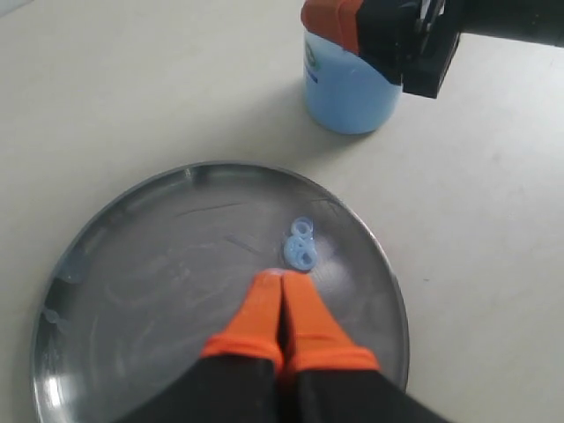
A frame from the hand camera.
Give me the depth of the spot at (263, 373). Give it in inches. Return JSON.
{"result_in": 2.8}
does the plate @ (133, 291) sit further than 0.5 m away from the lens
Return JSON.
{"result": false}
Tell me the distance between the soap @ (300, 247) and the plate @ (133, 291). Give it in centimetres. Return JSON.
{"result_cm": 13.1}
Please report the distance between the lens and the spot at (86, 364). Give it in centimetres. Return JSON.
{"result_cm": 30.4}
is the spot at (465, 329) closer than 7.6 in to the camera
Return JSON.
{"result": false}
